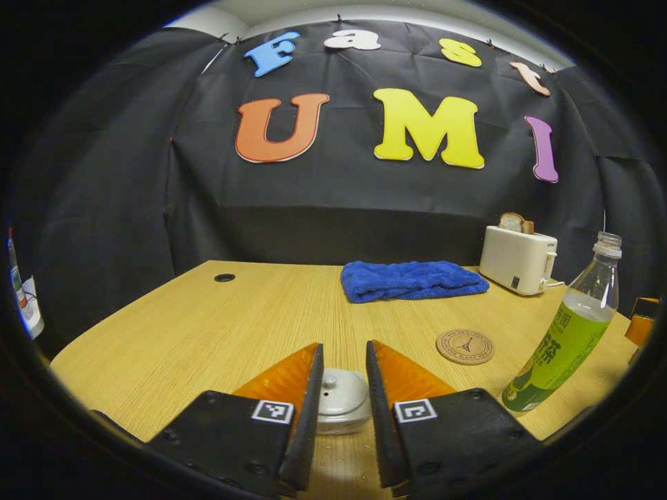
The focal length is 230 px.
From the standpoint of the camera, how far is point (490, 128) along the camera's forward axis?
48.1 centimetres

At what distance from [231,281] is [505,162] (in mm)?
883

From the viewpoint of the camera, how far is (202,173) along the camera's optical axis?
58.5 centimetres

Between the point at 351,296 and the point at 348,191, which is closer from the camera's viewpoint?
the point at 351,296

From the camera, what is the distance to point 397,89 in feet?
1.670

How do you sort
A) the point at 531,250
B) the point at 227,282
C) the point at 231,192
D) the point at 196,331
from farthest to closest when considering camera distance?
the point at 231,192
the point at 227,282
the point at 531,250
the point at 196,331

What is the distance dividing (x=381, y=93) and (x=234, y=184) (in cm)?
55.9

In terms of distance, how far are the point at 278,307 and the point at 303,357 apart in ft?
0.870

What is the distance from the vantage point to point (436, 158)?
54.2 centimetres

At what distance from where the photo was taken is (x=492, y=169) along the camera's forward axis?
20.29 inches

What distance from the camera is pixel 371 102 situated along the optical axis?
53.3cm

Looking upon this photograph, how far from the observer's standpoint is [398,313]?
1.142 ft

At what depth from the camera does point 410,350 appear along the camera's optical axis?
247mm

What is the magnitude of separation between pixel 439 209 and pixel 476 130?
347mm

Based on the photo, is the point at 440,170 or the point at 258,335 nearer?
the point at 258,335

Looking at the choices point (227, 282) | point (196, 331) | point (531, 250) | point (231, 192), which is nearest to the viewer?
point (196, 331)

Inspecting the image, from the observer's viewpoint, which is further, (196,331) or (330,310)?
(330,310)

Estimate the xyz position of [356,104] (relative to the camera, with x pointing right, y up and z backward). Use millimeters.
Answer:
(66, 506, -540)

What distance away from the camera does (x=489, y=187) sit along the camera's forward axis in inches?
20.85

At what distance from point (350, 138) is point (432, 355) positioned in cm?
61.3

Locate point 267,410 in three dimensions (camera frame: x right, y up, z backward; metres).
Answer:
(-0.026, -0.068, -0.060)

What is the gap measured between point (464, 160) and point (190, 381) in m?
0.806

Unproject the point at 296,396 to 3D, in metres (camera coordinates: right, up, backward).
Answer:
(-0.018, -0.076, -0.080)
